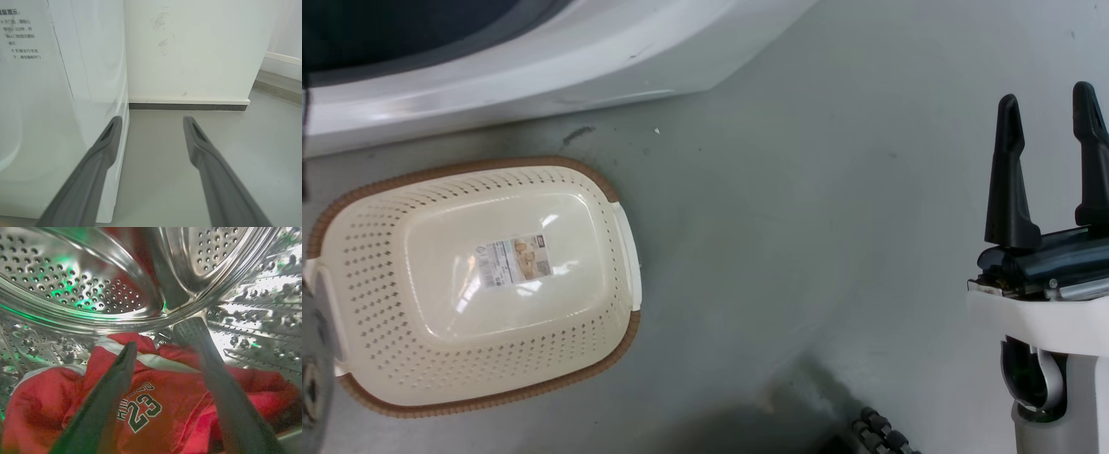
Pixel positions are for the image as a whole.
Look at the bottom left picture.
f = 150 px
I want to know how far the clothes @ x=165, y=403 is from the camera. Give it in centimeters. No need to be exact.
16 cm
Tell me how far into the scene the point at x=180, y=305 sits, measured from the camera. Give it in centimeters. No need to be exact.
35 cm
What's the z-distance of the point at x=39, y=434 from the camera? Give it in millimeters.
147 mm
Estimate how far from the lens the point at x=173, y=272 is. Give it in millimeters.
298 mm
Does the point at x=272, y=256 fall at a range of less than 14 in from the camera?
yes
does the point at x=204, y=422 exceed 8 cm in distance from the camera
yes
